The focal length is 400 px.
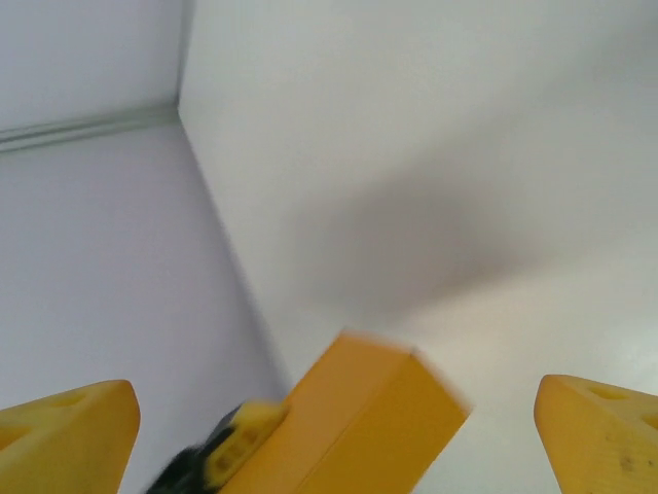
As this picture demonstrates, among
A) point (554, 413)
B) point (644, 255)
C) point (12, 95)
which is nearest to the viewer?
point (554, 413)

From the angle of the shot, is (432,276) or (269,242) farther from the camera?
(269,242)

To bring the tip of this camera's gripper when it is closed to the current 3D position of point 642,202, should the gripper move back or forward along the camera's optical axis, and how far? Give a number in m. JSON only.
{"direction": "forward", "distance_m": 0.064}

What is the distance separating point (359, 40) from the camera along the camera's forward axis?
0.873 feet

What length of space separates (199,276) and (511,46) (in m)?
0.681

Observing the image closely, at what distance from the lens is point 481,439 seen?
290 millimetres

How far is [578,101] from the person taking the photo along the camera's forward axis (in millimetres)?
166

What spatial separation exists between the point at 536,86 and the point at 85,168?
77.9 cm

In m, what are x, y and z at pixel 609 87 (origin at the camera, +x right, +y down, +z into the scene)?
(0.108, -0.062, 0.155)

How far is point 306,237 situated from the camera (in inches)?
17.06

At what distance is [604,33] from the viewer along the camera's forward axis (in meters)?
0.151

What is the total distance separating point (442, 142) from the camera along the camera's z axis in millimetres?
234

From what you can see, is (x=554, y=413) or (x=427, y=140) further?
(x=427, y=140)

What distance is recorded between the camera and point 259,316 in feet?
2.306

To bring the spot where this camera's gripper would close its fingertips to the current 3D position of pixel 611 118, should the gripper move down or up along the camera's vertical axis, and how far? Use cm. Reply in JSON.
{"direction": "up", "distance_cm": 8.6}

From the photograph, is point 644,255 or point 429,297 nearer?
point 644,255

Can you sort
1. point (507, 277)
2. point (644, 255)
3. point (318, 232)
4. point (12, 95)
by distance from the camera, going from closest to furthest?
1. point (644, 255)
2. point (507, 277)
3. point (318, 232)
4. point (12, 95)

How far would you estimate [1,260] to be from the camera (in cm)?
64.5

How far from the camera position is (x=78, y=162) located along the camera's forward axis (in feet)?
2.396

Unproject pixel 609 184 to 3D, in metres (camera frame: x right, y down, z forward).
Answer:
(0.116, -0.026, 0.166)

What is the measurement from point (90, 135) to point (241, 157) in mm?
408

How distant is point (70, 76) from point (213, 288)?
413 millimetres

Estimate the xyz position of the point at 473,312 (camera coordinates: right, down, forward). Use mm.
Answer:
(91, 42, 256)

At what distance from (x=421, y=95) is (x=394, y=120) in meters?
0.030

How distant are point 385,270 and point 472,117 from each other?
0.487 ft

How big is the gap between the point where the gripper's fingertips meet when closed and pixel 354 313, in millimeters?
306

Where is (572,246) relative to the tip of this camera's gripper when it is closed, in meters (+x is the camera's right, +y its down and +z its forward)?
(0.112, -0.036, 0.094)
